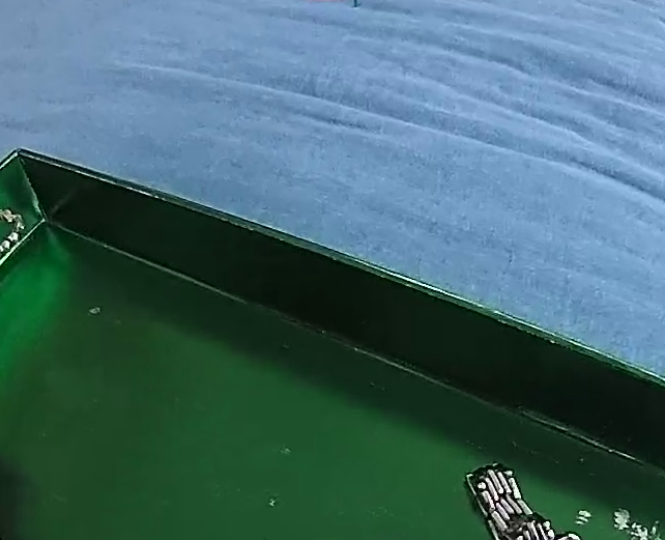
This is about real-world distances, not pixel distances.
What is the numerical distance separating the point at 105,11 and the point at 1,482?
12.51 inches

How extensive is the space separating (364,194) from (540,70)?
0.398 feet

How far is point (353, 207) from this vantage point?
0.711 feet

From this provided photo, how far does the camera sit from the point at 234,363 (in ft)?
0.575

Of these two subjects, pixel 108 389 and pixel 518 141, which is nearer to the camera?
pixel 108 389

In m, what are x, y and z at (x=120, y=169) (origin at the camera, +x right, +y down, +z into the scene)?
(-0.086, -0.042, 0.246)

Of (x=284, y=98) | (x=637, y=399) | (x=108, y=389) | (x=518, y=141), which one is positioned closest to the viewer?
(x=637, y=399)

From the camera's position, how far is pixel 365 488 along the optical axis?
0.146 metres

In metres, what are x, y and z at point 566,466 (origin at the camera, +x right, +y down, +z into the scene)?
(0.056, 0.047, 0.142)

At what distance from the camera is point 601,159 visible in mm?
232

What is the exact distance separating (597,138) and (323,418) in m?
0.164

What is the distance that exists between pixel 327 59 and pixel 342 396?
7.24 inches

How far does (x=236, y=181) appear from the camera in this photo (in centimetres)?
23.1

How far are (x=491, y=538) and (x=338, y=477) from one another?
40 mm

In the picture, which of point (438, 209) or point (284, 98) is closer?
point (438, 209)

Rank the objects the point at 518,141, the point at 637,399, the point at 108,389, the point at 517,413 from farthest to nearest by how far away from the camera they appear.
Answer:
the point at 518,141, the point at 108,389, the point at 517,413, the point at 637,399

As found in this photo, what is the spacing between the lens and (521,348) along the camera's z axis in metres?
0.141

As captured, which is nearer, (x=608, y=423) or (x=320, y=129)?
(x=608, y=423)

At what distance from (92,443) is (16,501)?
0.029 metres

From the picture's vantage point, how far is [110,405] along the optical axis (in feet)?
0.564

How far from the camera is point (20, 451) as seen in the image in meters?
0.166

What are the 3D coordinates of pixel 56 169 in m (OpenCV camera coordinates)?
(-0.096, -0.038, 0.205)

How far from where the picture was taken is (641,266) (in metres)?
0.191
